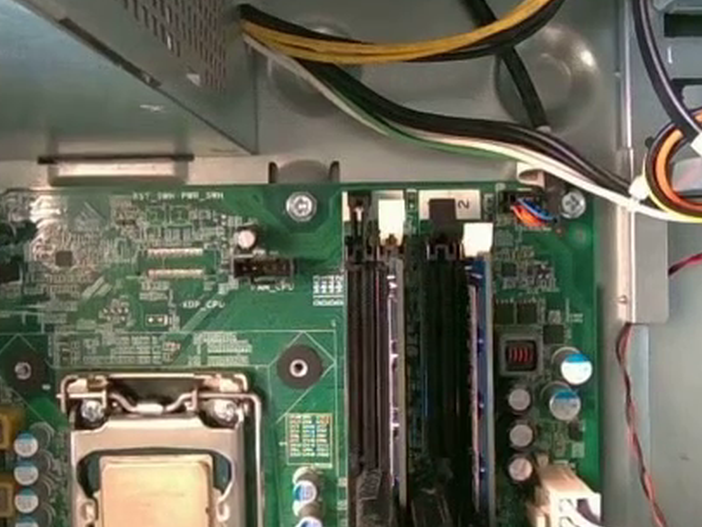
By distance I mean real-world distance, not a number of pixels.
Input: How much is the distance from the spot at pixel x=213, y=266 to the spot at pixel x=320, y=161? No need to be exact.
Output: 42 mm.
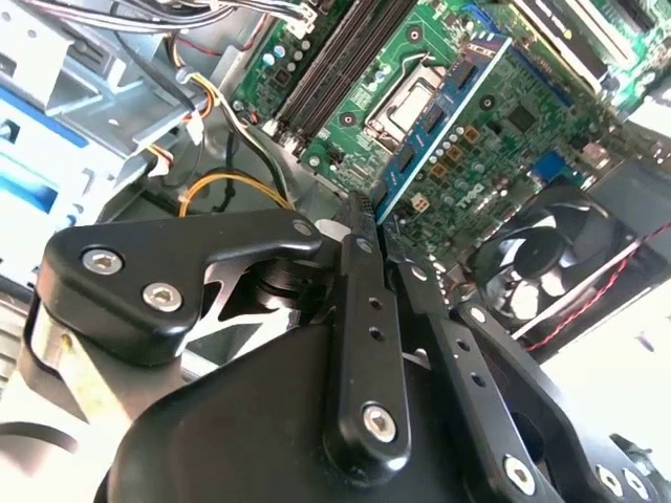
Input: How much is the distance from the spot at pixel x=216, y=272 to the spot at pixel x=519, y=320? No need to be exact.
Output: 211 mm.
